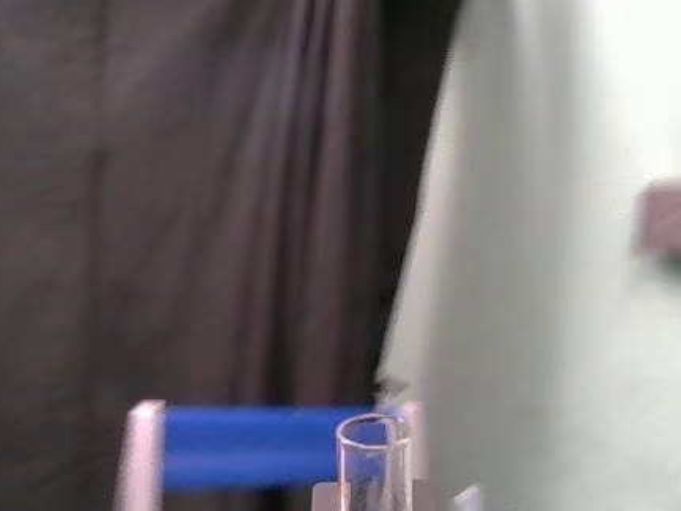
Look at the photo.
Input: What depth does the camera see the surface at 644,189 at? I need it in cm.
Output: 88.7 cm.
Input: please estimate depth for the surface at 348,327
I need it in cm.
Output: 103.6 cm.
Input: The surface at 10,253 — depth? I need it in cm.
Output: 108.3 cm.
